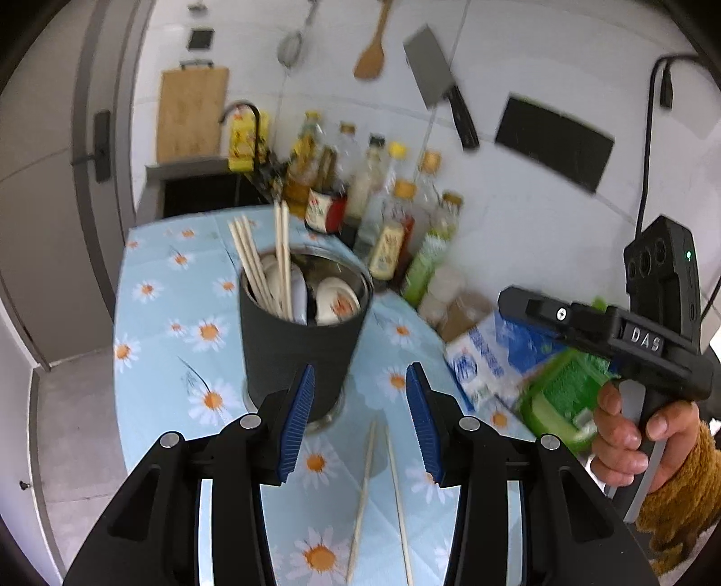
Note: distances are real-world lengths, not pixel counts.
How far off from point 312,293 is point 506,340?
268 millimetres

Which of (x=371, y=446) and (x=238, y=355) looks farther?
(x=238, y=355)

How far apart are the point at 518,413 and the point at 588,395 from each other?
11.7cm

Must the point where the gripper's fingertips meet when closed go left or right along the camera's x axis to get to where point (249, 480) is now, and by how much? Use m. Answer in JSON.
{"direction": "left", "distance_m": 0.028}

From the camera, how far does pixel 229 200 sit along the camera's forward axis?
0.953 m

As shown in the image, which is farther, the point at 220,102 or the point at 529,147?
the point at 220,102

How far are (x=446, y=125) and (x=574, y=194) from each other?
24.6cm

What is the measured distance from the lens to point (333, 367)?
0.720ft

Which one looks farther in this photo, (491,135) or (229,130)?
(229,130)

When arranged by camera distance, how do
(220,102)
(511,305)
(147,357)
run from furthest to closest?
(220,102), (147,357), (511,305)

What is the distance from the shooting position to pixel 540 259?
1.110 ft

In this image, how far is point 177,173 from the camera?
2.549 feet

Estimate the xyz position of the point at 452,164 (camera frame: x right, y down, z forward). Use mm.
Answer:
(153, -233, 415)

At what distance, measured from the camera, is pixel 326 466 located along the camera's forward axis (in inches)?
9.78

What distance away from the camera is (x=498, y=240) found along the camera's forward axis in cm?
38.8

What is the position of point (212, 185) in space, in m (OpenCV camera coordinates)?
(-0.564, -0.437, 0.869)

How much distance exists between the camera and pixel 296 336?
0.178 meters

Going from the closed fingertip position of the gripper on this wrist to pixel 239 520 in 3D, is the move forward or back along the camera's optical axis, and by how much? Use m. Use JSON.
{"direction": "back", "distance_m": 0.088}

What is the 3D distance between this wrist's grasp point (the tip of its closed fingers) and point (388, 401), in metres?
0.220

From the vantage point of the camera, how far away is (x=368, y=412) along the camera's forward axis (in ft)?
1.022

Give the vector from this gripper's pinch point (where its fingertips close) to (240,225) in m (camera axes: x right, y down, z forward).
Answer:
(-0.086, -0.089, 0.050)

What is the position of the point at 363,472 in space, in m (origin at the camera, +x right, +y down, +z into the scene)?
(0.001, 0.178, 0.251)

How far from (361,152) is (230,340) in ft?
1.482

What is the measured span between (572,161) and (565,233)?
0.102 meters

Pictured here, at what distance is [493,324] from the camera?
35.8 centimetres

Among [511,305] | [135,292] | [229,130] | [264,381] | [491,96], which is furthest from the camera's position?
[229,130]

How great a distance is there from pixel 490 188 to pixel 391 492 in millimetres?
430
